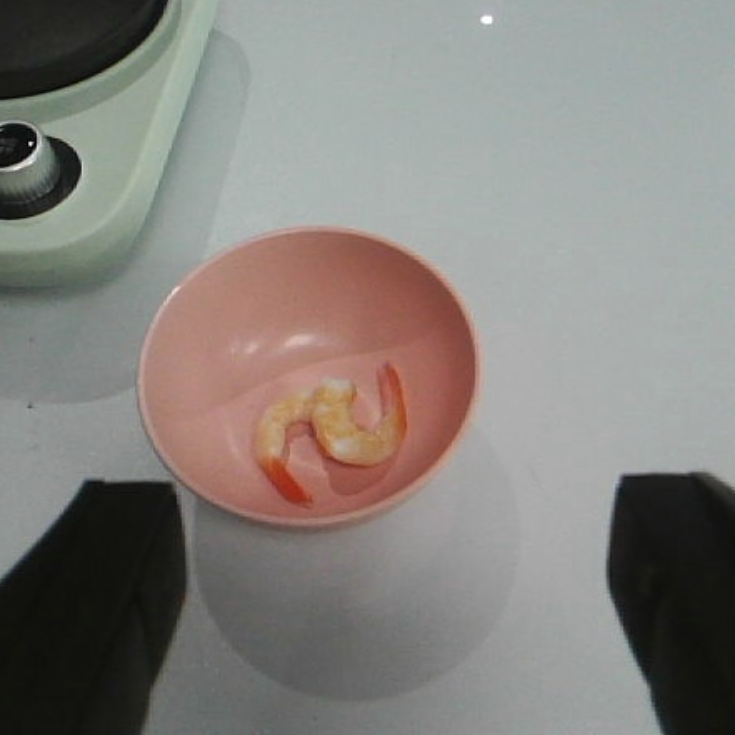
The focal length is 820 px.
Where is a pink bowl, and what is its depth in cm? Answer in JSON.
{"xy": [294, 309], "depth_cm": 37.2}
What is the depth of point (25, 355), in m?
0.392
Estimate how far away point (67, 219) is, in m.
0.362
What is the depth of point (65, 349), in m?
0.395
